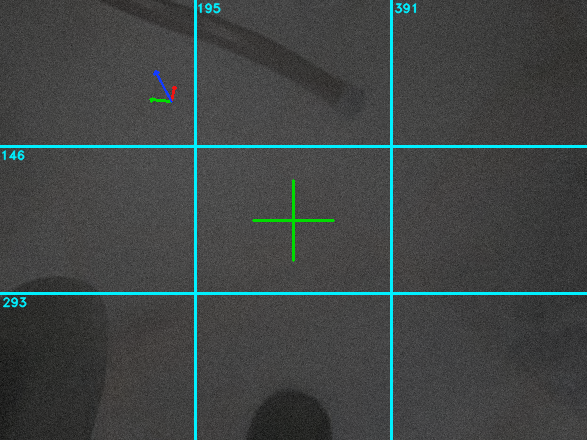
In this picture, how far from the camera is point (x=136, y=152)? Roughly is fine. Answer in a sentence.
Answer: The camera is separated from point (x=136, y=152) by 68 centimeters.
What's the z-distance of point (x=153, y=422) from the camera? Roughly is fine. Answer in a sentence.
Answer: Along the camera's viewing axis, point (x=153, y=422) is 64 centimeters out.
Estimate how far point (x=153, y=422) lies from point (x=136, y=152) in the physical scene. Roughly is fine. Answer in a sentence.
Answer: Point (x=136, y=152) and point (x=153, y=422) are 24 centimeters apart.
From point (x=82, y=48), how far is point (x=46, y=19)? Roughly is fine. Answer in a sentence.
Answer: A string stretched from point (x=82, y=48) to point (x=46, y=19) would measure 5 centimeters.
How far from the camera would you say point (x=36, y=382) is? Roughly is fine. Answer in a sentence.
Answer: Seen from the camera, point (x=36, y=382) lies at a depth of 7 centimeters.
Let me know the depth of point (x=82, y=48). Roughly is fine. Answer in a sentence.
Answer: From where the picture was taken, point (x=82, y=48) is about 69 centimeters away.
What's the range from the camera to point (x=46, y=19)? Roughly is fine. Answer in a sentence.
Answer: Relative to the camera, point (x=46, y=19) sits at a depth of 70 centimeters.
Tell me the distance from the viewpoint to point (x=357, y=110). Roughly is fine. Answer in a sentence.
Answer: Judging by eye, point (x=357, y=110) is 68 centimeters from the camera.
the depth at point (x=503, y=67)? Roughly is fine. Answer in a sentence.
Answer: The scene depth at point (x=503, y=67) is 69 centimeters.
